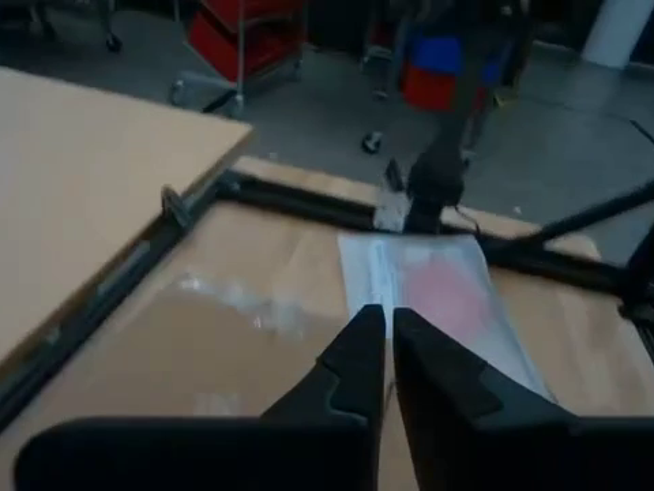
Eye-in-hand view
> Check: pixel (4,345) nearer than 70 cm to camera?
yes
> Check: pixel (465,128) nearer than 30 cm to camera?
no
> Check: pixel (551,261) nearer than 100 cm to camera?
yes
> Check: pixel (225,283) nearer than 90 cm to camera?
yes
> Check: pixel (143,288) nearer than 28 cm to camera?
no
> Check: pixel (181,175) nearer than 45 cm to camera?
no
